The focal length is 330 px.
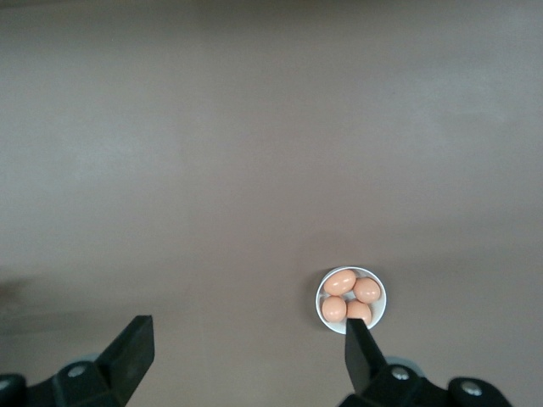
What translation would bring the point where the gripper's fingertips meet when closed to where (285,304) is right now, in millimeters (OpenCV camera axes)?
(33, 123, 436)

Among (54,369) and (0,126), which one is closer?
(0,126)

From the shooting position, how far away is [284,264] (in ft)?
1.942

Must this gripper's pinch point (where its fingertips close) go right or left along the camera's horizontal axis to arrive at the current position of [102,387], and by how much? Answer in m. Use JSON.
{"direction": "left", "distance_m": 0.043}

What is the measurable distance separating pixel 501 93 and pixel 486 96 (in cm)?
2.5

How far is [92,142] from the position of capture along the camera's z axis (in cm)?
56.8

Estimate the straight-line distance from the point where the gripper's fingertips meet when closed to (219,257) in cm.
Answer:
43.7

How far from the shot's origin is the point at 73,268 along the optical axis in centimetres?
59.3

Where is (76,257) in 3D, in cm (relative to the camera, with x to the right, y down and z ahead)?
(-35.7, 9.5, 59.0)

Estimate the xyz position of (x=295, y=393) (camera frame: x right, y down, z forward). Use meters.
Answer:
(0.042, 0.357, 0.618)

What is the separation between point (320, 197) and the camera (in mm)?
579

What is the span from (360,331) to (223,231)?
1.547ft

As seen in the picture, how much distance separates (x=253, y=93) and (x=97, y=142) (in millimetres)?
284

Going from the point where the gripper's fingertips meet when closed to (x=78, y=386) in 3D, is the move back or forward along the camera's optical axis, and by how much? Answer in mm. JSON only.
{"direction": "back", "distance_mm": 66}

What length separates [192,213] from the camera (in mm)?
582

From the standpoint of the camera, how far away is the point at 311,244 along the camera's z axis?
0.588 m

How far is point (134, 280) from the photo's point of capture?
59.5 centimetres

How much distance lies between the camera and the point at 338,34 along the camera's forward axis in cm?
55.0

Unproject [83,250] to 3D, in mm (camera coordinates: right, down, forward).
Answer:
(-343, 83, 589)

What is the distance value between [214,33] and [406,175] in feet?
1.348

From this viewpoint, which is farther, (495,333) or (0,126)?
(495,333)

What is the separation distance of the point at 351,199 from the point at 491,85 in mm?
309

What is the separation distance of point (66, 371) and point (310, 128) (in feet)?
1.690

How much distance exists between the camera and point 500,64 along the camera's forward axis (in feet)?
1.819
